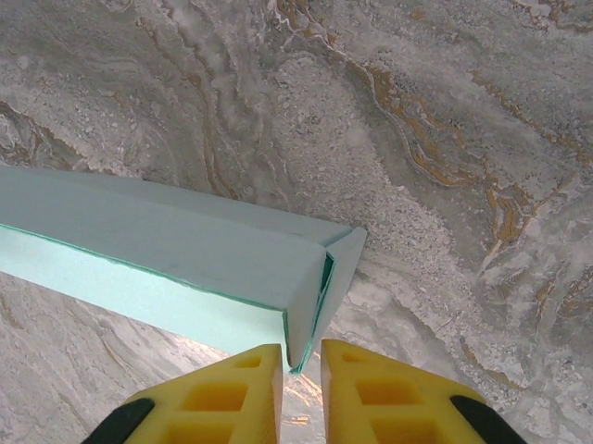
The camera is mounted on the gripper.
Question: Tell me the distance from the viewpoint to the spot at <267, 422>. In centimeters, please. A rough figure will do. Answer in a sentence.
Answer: Along the camera's viewing axis, the spot at <267, 422> is 6 centimeters out.

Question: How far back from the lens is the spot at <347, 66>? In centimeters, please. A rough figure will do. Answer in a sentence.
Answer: Looking through the camera, the spot at <347, 66> is about 21 centimeters away.

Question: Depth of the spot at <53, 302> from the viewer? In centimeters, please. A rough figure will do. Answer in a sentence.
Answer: Relative to the camera, the spot at <53, 302> sits at a depth of 27 centimeters.

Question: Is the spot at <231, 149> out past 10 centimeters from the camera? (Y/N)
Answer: Y

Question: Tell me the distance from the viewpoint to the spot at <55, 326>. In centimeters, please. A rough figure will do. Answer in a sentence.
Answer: The spot at <55, 326> is at a depth of 27 centimeters.

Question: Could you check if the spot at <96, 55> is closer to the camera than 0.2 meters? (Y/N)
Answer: N

